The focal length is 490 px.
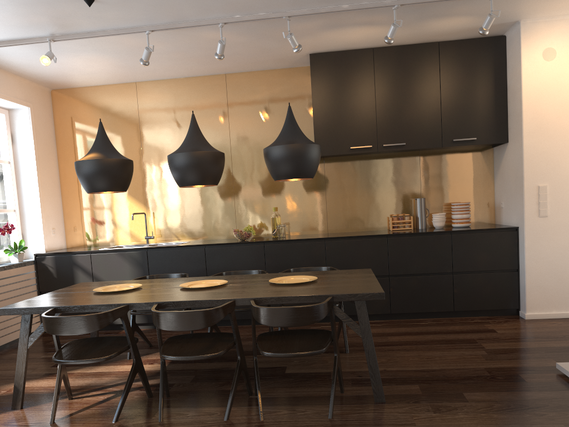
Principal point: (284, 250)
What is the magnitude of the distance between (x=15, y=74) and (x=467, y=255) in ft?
16.5

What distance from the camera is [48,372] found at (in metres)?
4.00

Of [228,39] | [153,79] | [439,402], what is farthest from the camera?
[153,79]

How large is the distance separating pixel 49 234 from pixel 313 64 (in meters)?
3.54

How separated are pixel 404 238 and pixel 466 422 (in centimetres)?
251

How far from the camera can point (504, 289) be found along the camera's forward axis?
4883mm

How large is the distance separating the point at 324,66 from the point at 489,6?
1.62m

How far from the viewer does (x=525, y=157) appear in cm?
461

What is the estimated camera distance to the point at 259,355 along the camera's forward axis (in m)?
4.11

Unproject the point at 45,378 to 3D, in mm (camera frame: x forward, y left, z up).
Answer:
(3866, 1878, -1005)

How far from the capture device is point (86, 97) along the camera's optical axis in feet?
19.2

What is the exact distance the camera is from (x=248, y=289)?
11.0 ft

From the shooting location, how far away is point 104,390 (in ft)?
11.5

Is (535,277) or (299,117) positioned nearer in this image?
(535,277)

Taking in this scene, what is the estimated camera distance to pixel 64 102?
588 centimetres

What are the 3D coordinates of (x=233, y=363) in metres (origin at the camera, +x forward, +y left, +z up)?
(3.95, 0.41, -0.91)

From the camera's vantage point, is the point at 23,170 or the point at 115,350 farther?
the point at 23,170

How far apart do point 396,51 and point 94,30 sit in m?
2.87

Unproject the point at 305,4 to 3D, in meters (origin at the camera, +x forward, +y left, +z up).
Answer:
(3.85, -0.16, 1.93)

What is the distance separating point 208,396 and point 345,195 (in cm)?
311

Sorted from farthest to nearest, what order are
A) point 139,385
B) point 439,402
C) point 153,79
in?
1. point 153,79
2. point 139,385
3. point 439,402

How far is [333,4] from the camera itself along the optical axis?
388 cm

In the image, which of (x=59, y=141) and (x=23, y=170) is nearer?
(x=23, y=170)
